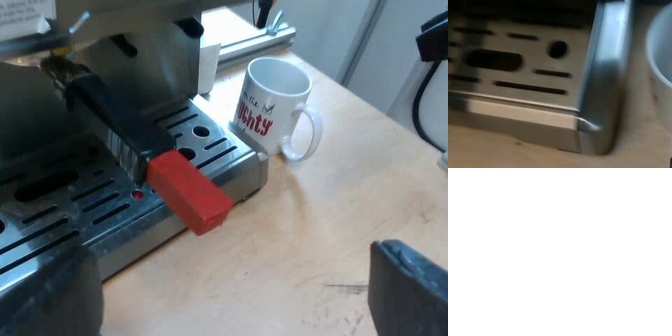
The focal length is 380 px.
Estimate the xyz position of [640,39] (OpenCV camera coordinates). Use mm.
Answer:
(82, -46, 391)

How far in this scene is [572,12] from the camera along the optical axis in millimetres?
352

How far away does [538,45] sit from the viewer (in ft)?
1.135

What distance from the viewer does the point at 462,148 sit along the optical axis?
0.386 meters

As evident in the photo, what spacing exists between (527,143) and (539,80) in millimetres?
74

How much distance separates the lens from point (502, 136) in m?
0.381

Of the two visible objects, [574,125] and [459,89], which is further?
[459,89]

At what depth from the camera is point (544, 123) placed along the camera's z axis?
318 millimetres

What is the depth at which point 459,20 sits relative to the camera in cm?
37.7

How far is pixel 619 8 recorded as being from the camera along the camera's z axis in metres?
0.348

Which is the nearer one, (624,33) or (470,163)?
(624,33)

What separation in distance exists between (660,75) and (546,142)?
0.130 meters

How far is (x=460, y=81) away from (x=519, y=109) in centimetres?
6.2

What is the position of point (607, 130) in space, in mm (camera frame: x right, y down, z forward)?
(39, 39, 320)

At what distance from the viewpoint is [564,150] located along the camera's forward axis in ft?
1.181

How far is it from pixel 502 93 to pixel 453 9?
105 mm

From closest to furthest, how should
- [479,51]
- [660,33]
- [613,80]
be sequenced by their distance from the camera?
[660,33] → [613,80] → [479,51]

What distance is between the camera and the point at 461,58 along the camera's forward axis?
358mm

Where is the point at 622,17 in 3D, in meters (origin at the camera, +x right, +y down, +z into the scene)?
(0.056, -0.059, 0.345)

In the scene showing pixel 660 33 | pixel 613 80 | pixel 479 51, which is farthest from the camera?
pixel 479 51

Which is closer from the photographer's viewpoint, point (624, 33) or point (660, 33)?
point (660, 33)

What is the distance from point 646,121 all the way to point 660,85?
90 millimetres

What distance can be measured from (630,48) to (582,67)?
8.3cm
